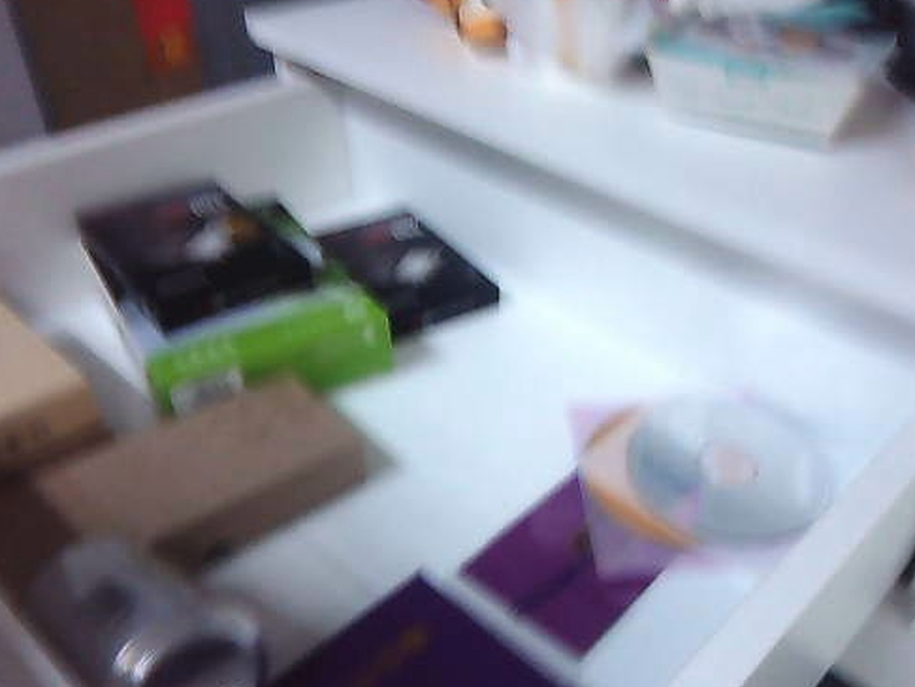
Q1. Depth of the purple booklet at (x=539, y=565) from the viewer? In centimetres, please. Number only.
A1. 44.6

Q2. What's the disc's width? In centimetres, please. Number only.
A2. 11.4

Q3. How far away does the brown cardboard box at (x=191, y=488) sit from the point where this was shot? In centimetres, please. Number only.
A3. 43.8

Q4. Along the viewing direction, how far away is the disc? In centimetres, please. Number only.
A4. 50.1

